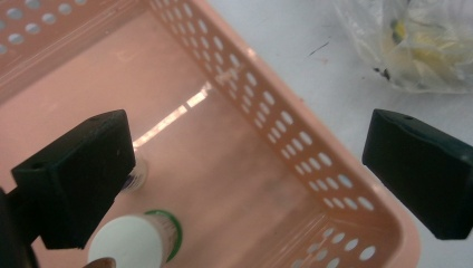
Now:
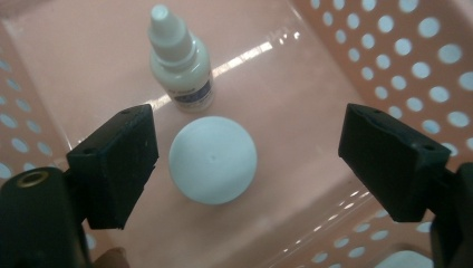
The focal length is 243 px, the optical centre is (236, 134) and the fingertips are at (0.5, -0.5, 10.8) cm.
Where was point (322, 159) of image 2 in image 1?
[249, 215]
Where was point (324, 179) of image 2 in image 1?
[253, 232]
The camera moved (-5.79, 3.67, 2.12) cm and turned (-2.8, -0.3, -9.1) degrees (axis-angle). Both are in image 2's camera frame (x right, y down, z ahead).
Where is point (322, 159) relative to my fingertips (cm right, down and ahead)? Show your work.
Match in image 1: (249, 215)
Lens distortion: small
Corrected for the turn = (249, 215) rotated by (2.8, 0.3, 9.1) degrees = (238, 203)
Shift in x = 238 − 322 = -84 px
Pixels from centre = 238 − 236 = 2 px
Depth = (focal length × move right − pixels from centre × move ahead) / shift = (243 × (-5.79) − 2 × 2.12) / (-84) = (-1406.97 − 4.24) / (-84) = -1411.21 / (-84) = 16.8 cm
Right of the camera = (x − centre x) × depth / focal length = (322 − 236) × 16.8 / 243 = 5.9 cm
Down from the camera = (y − centre y) × depth / focal length = (159 − 134) × 16.8 / 243 = 1.7 cm
Offset = (right, down, depth) − fingertips = (5.9, 1.7, 16.8) − (0.5, -0.5, 10.8) = (5.4, 2.2, 6.0) cm
Would closing now pinch that exact spot? no
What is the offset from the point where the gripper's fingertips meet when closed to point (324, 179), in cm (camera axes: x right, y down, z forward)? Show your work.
Match in image 1: (253, 232)
Lens distortion: small
Corrected for the turn = (253, 232) rotated by (2.8, 0.3, 9.1) degrees = (239, 220)
Shift in x = 239 − 324 = -85 px
Pixels from centre = 239 − 236 = 3 px
Depth = (focal length × move right − pixels from centre × move ahead) / shift = (243 × (-5.79) − 3 × 2.12) / (-85) = (-1406.97 − 6.36) / (-85) = -1413.33 / (-85) = 16.6 cm
Right of the camera = (x − centre x) × depth / focal length = (324 − 236) × 16.6 / 243 = 6.0 cm
Down from the camera = (y − centre y) × depth / focal length = (179 − 134) × 16.6 / 243 = 3.1 cm
Offset = (right, down, depth) − fingertips = (6.0, 3.1, 16.6) − (0.5, -0.5, 10.8) = (5.5, 3.6, 5.8) cm
Would closing now pinch that exact spot? no
